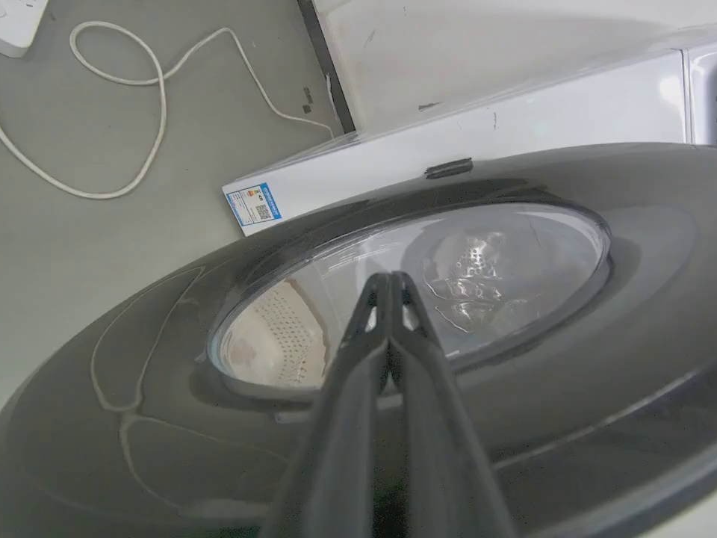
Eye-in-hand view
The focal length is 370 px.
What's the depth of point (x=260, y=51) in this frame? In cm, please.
around 85cm
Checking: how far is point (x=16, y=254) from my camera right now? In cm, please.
around 49cm
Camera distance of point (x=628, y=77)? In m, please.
around 0.40m
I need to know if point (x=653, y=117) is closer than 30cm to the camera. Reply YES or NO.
NO
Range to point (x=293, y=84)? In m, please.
around 0.93m
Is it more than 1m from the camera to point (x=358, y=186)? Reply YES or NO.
NO
